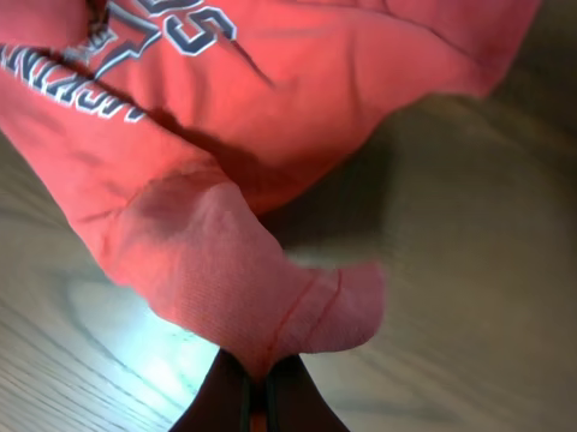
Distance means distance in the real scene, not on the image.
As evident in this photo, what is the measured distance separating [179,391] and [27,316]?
131 mm

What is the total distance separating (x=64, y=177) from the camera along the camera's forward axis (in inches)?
10.10

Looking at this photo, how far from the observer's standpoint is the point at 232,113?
0.875 ft

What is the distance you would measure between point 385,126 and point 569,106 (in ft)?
0.385

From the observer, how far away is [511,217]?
0.268m

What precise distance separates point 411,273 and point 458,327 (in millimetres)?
46

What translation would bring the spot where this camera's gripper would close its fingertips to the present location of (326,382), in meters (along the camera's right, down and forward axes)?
(0.034, 0.079, 0.175)

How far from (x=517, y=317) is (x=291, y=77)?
217 mm

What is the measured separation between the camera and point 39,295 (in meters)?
0.279

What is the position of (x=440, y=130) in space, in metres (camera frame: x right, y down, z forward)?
(0.102, -0.058, 0.271)

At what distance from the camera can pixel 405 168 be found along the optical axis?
0.891ft

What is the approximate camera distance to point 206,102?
0.266 meters

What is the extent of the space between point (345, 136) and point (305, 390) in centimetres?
22.5

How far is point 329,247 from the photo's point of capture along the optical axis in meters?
0.272

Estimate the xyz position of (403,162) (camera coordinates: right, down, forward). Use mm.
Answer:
(77, -36, 272)

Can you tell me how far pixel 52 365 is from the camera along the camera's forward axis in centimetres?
27.7

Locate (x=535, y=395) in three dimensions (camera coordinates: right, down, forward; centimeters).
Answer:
(15.8, 11.6, 26.4)

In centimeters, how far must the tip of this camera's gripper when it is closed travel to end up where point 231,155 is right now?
19.2

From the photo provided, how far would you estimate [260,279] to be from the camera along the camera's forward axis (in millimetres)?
93

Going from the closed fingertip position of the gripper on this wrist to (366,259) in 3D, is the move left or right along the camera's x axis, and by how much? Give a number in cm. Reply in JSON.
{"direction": "right", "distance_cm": 6.0}

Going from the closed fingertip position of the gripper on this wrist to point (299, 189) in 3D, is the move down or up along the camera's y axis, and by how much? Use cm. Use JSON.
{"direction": "up", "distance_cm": 5.3}

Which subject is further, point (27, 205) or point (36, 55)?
point (27, 205)

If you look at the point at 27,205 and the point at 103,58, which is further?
the point at 27,205

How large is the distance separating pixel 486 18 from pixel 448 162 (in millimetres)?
97
